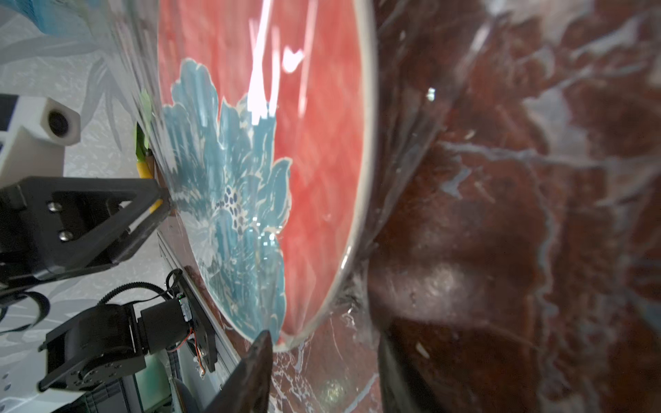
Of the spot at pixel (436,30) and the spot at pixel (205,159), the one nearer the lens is the spot at pixel (436,30).
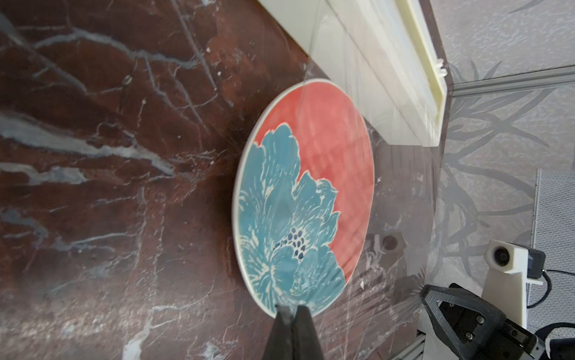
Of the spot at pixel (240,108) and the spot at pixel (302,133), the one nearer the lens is the spot at pixel (240,108).
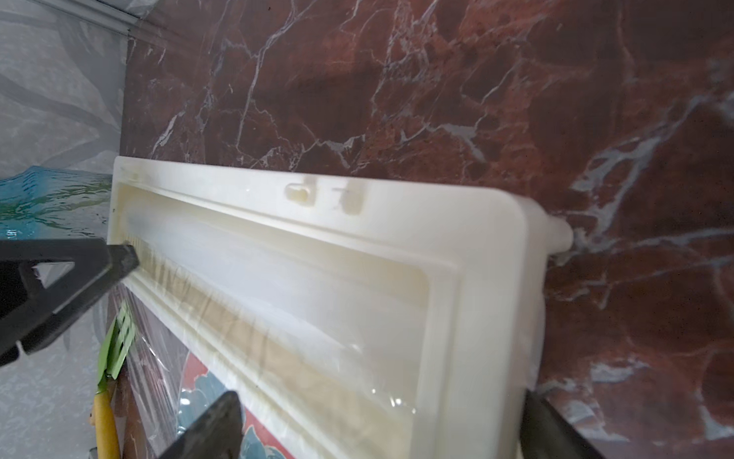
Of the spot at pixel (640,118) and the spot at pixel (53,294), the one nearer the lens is the spot at pixel (640,118).
